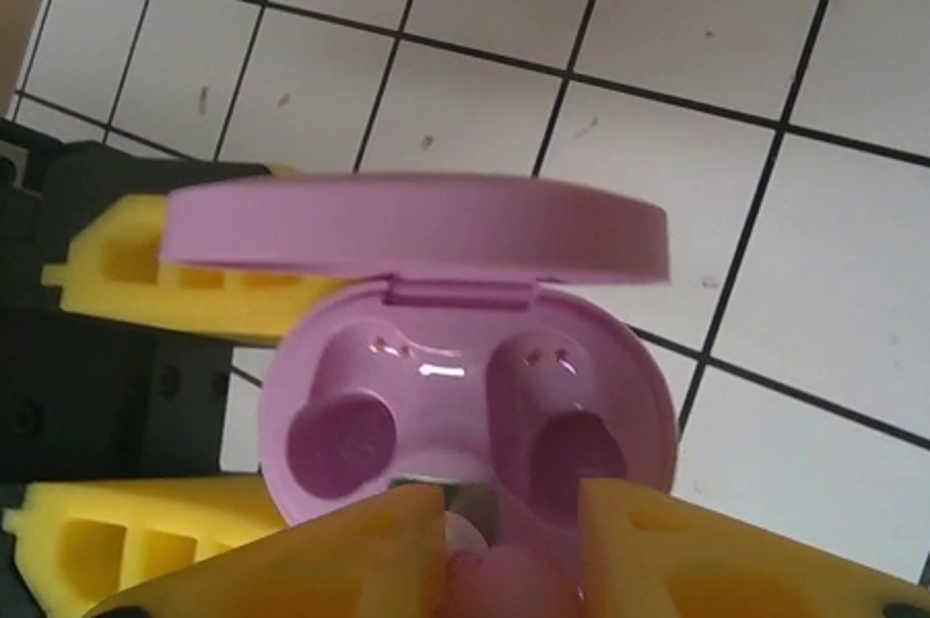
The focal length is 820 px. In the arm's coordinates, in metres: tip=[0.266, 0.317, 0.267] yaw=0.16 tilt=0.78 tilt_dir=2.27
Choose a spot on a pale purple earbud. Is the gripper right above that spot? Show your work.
Pale purple earbud: at (506, 616)
Going straight down, the gripper lands at: (512, 523)
Gap right in the image ≈ 0.005 m
Gap up in the image ≈ -0.007 m
Image right, in the arm's axes = (cos(yaw), sin(yaw)) = (cos(0.16), sin(0.16)) = (0.987, 0.159)
Image up, in the arm's axes = (-sin(yaw), cos(yaw)) = (-0.159, 0.987)
Move = gap right × image right + gap up × image up = 0.005 × (0.987, 0.159) + (-0.007) × (-0.159, 0.987) = (0.006, -0.006) m
New position = tip + move = (0.266, 0.317) + (0.006, -0.006) = (0.272, 0.311) m
Distance to move = √(0.006² + (-0.006)²) = 0.008 m
Lined up (within 0.02 m)? 0.008 < 0.02, so yes
